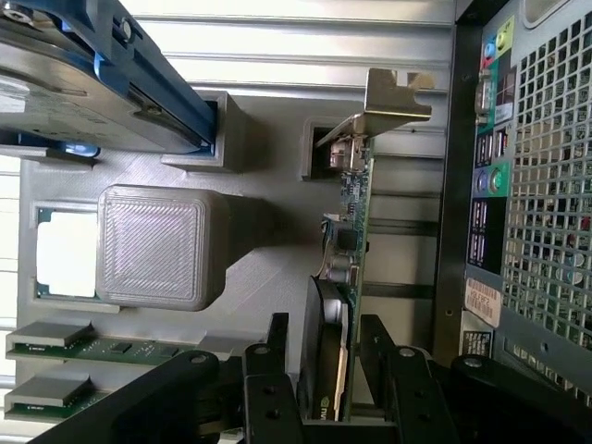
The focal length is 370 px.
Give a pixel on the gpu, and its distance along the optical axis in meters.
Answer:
[355,213], 0.153 meters

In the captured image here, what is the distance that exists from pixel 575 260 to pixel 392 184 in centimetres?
11.6

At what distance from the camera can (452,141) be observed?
0.20 m

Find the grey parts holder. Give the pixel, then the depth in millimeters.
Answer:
(251, 287), 227 millimeters

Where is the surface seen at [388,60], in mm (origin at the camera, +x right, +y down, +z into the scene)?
(58, -102, 223)

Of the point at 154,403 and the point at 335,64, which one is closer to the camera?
the point at 154,403

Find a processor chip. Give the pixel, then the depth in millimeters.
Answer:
(65,255), 216 millimeters

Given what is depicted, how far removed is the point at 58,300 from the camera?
0.725ft

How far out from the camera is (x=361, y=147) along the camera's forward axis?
0.467ft

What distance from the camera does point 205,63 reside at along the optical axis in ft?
0.75

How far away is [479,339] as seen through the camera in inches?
8.19

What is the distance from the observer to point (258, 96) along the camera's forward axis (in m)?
0.22

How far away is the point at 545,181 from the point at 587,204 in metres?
0.03

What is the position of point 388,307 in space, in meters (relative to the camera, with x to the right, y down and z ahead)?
(0.059, 0.051, 0.229)

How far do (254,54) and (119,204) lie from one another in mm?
179

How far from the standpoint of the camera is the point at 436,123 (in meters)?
0.22

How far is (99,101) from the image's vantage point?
121 mm

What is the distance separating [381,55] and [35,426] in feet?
1.09

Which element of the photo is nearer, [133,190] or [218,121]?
[133,190]

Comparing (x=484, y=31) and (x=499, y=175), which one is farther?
(x=484, y=31)
